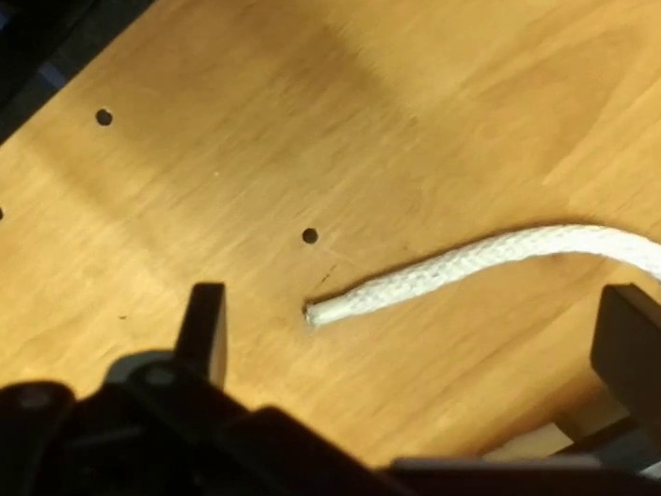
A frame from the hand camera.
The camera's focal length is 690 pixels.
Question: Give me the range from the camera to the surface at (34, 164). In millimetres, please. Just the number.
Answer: 367

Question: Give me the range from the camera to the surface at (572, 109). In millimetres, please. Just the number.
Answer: 411

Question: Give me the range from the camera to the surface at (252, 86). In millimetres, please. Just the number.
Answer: 374

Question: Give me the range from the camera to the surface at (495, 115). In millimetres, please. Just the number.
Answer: 403

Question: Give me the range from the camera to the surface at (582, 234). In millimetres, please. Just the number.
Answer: 418

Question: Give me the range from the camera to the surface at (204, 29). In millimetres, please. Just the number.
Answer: 363

